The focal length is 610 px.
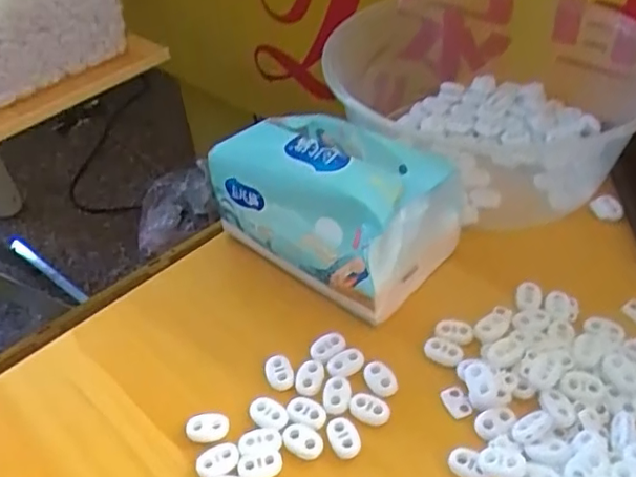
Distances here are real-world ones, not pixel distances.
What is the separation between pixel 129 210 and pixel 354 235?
3.408 feet

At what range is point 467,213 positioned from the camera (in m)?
0.435

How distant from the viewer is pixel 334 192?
35.8 cm

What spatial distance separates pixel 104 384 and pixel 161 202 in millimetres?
897

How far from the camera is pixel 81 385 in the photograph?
36.1 centimetres

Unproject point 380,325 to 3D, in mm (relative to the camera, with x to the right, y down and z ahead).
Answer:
(38, 53, 378)

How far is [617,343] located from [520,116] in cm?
22.5

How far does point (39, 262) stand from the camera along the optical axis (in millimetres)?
1124

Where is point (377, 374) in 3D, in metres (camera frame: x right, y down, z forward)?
(0.033, 0.077, 0.346)

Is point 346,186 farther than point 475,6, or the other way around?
point 475,6

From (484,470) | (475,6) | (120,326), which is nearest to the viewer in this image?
(484,470)

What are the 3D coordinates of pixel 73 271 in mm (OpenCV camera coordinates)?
(-481, 65, 1211)

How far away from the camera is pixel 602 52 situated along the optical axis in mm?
542

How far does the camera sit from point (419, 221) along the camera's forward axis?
1.191 feet

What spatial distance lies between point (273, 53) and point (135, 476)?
63.1cm

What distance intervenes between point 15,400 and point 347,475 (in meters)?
0.200

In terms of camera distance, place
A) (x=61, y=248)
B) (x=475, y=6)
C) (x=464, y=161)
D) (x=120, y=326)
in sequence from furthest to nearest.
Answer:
(x=61, y=248) > (x=475, y=6) > (x=464, y=161) > (x=120, y=326)

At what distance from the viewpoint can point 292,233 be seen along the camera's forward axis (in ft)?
1.264

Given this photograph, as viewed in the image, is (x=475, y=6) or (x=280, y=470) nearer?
(x=280, y=470)

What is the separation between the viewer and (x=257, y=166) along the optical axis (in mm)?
386

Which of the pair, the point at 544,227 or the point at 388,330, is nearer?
the point at 388,330

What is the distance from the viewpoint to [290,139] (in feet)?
1.258
